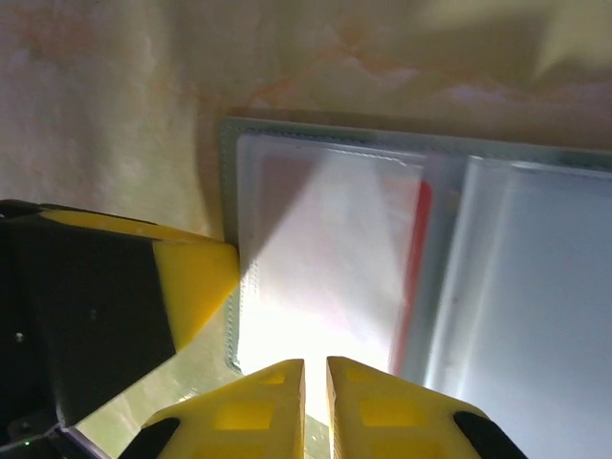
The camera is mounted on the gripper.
estimated 3D distance, the surface at (143, 98) to the surface at (398, 396) = 148 millimeters
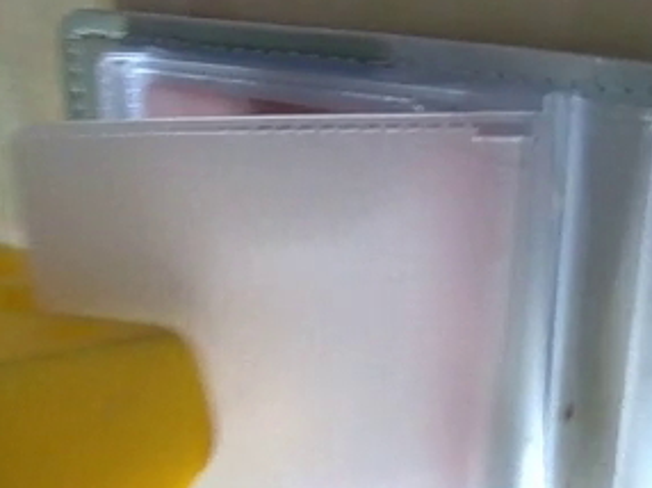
estimated 3D distance, the surface at (625, 331) to the surface at (151, 308) = 53 millimeters
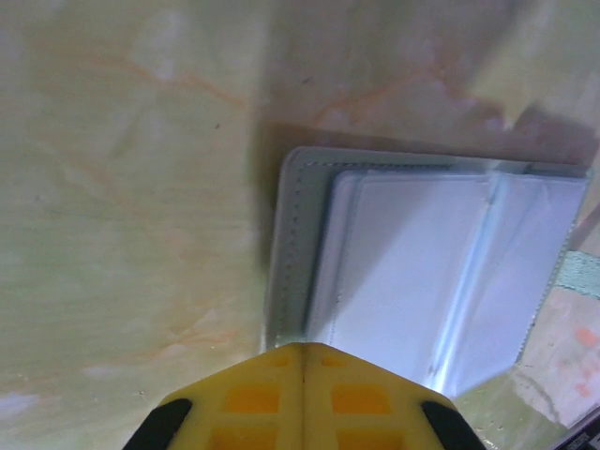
estimated 3D distance, the surface at (352, 79) to the surface at (242, 212) = 41 millimeters
